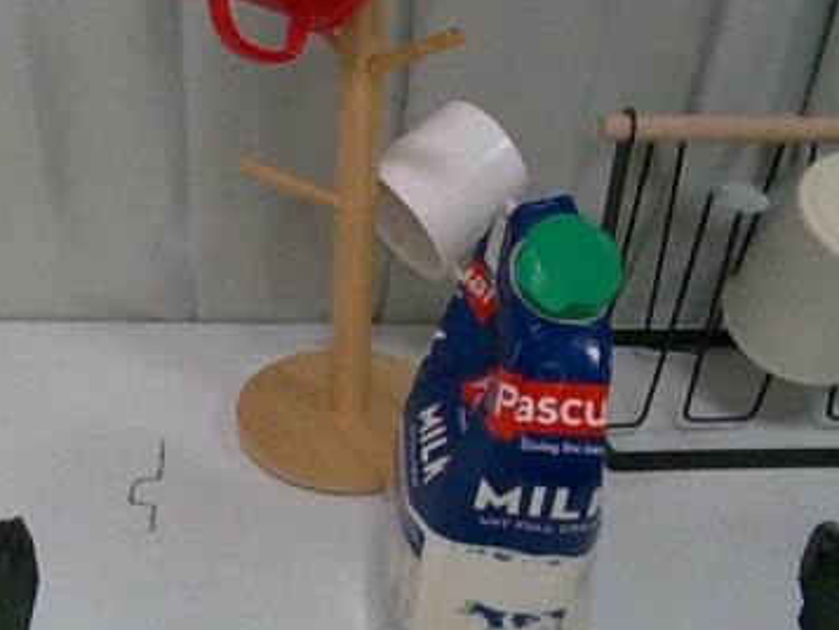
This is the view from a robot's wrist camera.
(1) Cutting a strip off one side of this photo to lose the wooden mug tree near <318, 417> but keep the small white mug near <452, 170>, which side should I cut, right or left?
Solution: Left.
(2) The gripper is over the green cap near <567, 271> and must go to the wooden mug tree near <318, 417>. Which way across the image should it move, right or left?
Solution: Left.
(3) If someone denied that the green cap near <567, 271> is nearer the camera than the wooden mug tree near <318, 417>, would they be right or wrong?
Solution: Wrong.
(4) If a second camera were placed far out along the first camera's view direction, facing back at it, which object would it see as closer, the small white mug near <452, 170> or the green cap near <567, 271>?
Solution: The small white mug.
